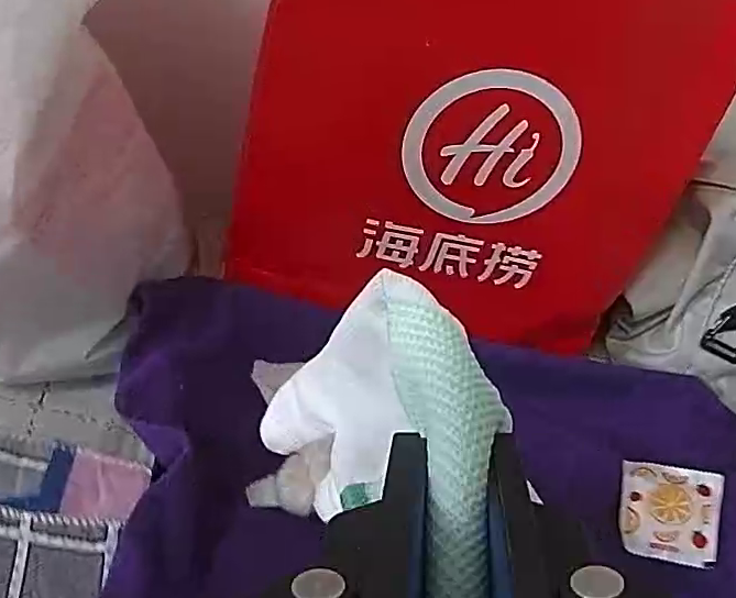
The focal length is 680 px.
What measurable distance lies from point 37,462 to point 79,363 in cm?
5.3

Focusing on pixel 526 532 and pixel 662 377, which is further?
pixel 662 377

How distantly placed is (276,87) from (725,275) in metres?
0.298

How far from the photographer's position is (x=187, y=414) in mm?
300

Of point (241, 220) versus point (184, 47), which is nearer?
point (241, 220)

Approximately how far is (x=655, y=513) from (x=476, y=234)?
190 mm

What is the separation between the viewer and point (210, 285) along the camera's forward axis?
35.4cm

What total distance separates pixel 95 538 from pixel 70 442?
0.174 ft

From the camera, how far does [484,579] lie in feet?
0.330

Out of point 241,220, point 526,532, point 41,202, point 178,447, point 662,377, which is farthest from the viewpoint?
point 662,377

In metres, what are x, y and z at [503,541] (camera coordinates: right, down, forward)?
(0.018, 0.034, 0.089)

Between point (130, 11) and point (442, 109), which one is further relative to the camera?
point (130, 11)

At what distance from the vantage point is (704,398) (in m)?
0.400

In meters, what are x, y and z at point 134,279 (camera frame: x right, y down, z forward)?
(-0.114, -0.009, 0.317)

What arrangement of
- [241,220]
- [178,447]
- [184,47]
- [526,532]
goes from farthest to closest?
[184,47]
[241,220]
[178,447]
[526,532]

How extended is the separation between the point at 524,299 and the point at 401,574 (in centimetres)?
30.4

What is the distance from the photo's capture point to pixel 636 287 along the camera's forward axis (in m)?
0.408

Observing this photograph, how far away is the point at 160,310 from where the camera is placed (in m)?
0.325

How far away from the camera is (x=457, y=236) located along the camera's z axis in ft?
1.118

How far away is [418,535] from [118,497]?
0.821 feet

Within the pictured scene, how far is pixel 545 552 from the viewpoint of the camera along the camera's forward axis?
0.084 metres

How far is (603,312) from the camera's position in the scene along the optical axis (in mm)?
387

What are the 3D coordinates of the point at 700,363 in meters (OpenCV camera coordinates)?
(0.217, 0.044, 0.406)
